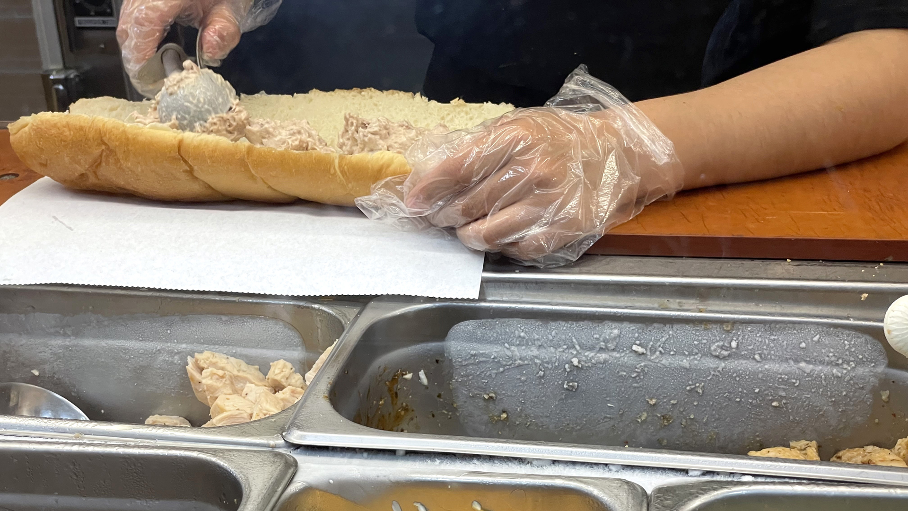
<question>Is the surface at (x=807, y=7) further back in the scene than the diced chicken piece at pixel (x=221, y=379)?
A. Yes
B. No</question>
<answer>A</answer>
<question>closer one? the clear plastic glove at pixel (x=536, y=177) / the metal ice cream scoop
A. the clear plastic glove
B. the metal ice cream scoop</question>
<answer>A</answer>
<question>From the viewpoint of this shot, is the surface at (x=583, y=299) under 1000 millimeters away?
A. No
B. Yes</question>
<answer>B</answer>
<question>If I'm looking through this camera, how far away is the long bread roll?
A. 477 millimeters
B. 785 millimeters</question>
<answer>A</answer>
<question>What's the z-distance of the surface at (x=526, y=329) from the camera?
A. 807 millimeters
B. 125 millimeters
C. 232 millimeters
D. 433 millimeters</question>
<answer>D</answer>
<question>what is distance of the surface at (x=53, y=146) to the camera
A. 493 millimeters
B. 243 millimeters</question>
<answer>A</answer>
